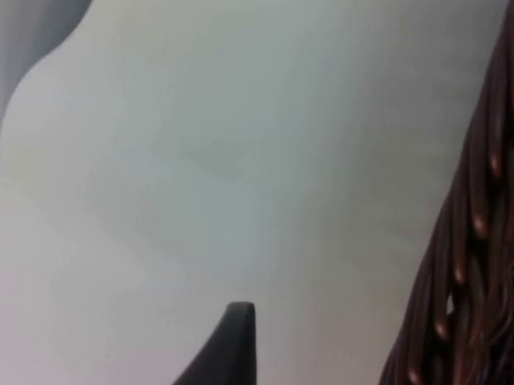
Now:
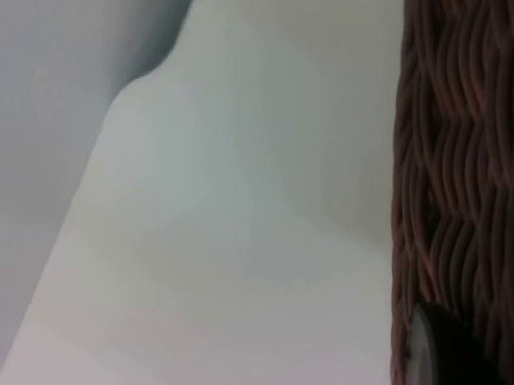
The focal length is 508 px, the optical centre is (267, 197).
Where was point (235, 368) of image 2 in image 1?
out of view
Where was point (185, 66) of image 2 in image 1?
[105, 31]
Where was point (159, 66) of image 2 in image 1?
[67, 39]
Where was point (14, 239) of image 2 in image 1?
out of view
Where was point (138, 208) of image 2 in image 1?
[71, 273]
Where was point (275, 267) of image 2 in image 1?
[303, 348]
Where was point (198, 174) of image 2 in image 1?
[154, 207]
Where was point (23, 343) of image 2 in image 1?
out of view
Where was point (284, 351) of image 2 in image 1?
out of view
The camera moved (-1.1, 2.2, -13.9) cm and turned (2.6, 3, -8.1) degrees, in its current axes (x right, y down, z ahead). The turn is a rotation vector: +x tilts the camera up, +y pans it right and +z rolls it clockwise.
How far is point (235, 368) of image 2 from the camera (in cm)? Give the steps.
In image 1: out of view, so can't triangulate
Depth by eye ≈ 34.0 cm
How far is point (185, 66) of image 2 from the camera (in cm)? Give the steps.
In image 1: (105, 31)
Lens distortion: small
Corrected for the turn = (105, 31) rotated by (-2.6, -3, 8.1) degrees = (102, 31)
Parallax in x = 102 - 185 = -83 px
Pixels from centre = 102 - 267 = -165 px
Depth = (focal length · move right - pixels from centre · move ahead) / parallax = (508 · (-1.1) - (-165) · (-13.9)) / (-83) = (-558.8 - 2293.5) / (-83) = -2852.3 / (-83) = 34.4 cm
